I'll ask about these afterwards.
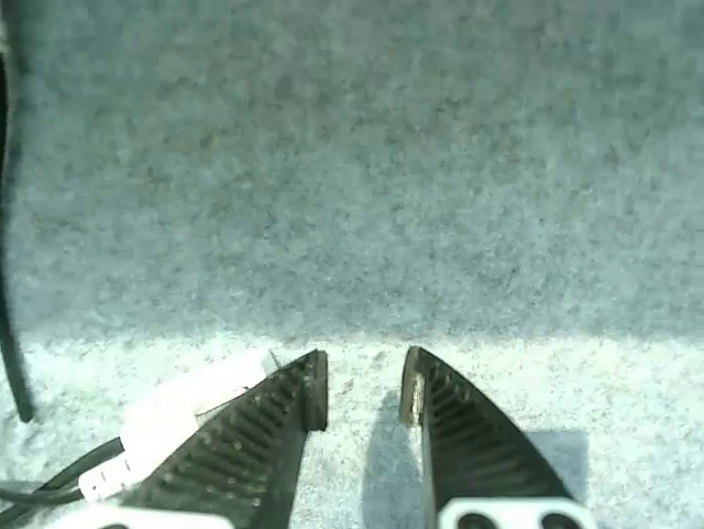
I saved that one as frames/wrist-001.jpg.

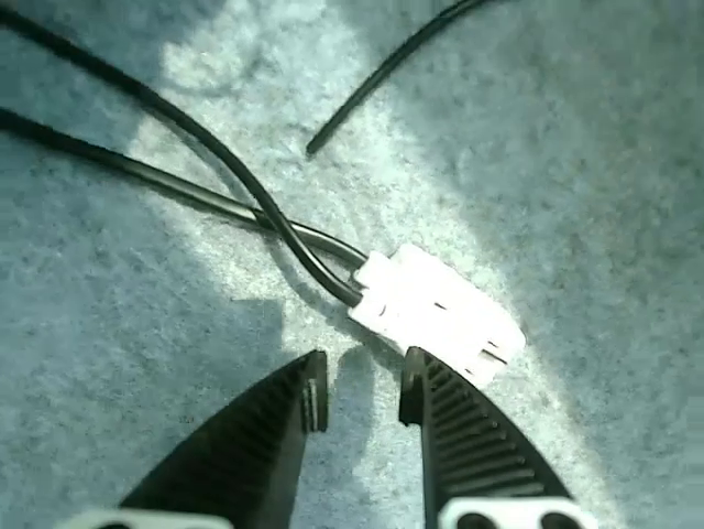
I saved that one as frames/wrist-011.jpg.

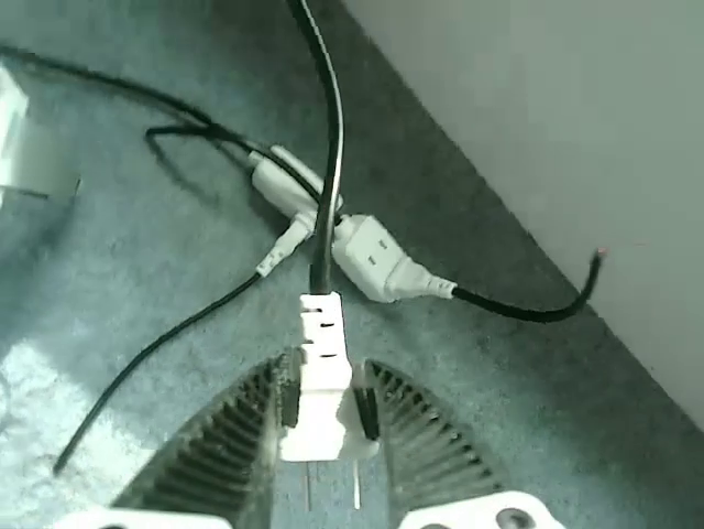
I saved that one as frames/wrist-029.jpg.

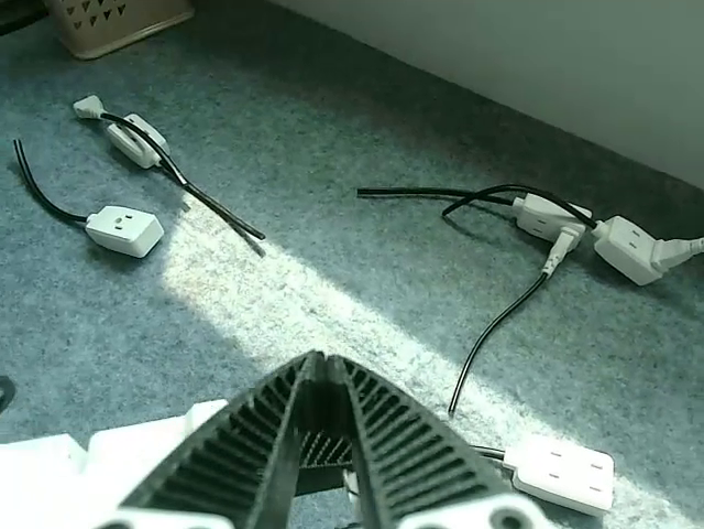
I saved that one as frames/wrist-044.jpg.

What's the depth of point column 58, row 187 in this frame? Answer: 0.415 meters
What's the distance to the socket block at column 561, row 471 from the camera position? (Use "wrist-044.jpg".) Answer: 0.280 meters
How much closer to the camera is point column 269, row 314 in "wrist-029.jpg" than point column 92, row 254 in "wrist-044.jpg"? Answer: 0.095 meters
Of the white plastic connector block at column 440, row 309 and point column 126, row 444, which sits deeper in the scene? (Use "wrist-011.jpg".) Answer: Point column 126, row 444
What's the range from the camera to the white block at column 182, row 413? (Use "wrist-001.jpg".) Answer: 0.180 meters
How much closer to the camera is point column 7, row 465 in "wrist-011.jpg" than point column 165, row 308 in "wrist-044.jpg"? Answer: 0.156 meters
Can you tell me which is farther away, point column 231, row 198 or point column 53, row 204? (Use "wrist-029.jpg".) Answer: Point column 231, row 198
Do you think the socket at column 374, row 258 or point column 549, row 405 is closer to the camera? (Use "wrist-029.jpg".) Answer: The socket at column 374, row 258
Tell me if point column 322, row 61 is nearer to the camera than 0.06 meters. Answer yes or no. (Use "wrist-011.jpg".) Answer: No
